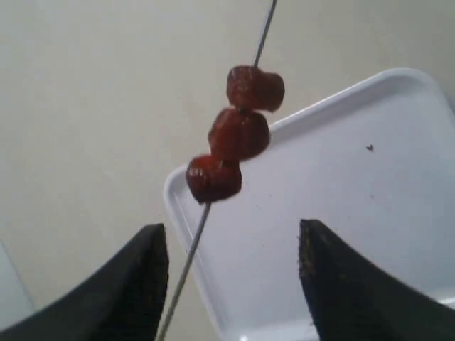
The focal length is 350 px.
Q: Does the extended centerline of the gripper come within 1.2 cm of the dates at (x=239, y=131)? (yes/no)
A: No
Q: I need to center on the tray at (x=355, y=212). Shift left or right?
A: Right.
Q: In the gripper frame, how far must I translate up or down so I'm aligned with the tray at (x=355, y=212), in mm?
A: Move 77 mm down.
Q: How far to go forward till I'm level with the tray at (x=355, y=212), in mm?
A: I'd say 158 mm.
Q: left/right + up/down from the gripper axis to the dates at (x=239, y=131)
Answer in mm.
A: You'd move 4 mm right and 26 mm up.
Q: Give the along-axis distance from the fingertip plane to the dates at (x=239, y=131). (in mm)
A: The dates at (x=239, y=131) is 51 mm ahead.
